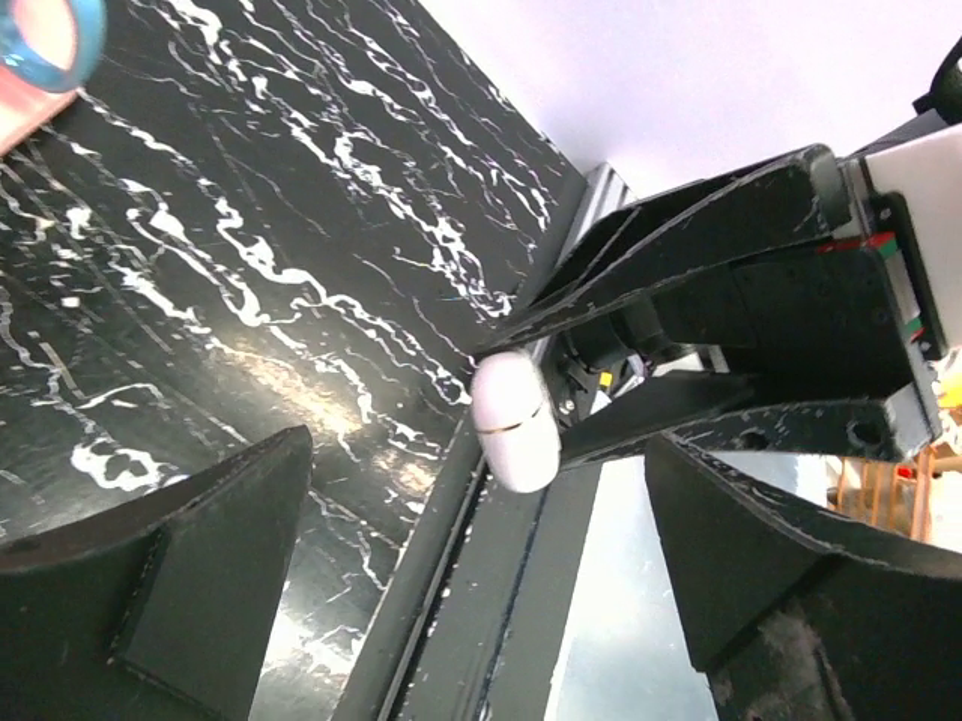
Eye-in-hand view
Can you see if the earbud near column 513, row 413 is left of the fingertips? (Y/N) N
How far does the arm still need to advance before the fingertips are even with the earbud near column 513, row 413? Close to 2.6 cm.
